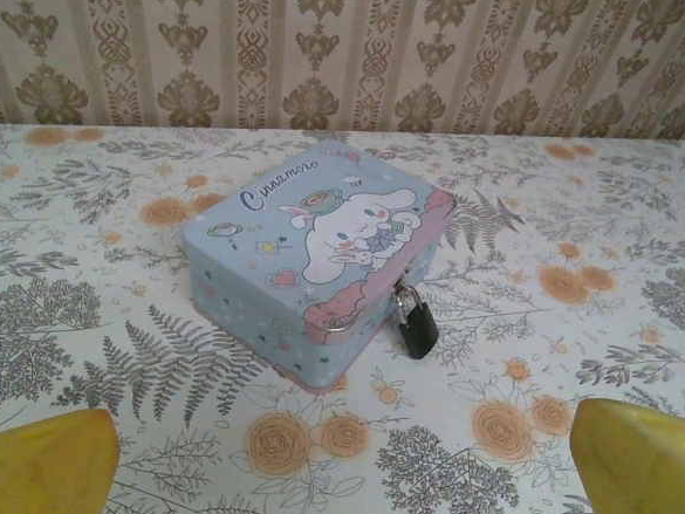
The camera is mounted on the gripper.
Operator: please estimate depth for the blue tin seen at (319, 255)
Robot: about 0.291 metres
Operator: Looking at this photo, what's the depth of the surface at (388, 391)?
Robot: about 0.312 metres
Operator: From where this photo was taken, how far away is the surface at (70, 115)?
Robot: about 0.502 metres
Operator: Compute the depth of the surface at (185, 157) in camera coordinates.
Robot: about 0.478 metres
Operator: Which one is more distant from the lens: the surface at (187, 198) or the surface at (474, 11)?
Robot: the surface at (474, 11)
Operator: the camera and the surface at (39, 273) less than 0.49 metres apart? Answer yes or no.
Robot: yes
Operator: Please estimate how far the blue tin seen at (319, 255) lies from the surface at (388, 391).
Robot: about 0.106 metres
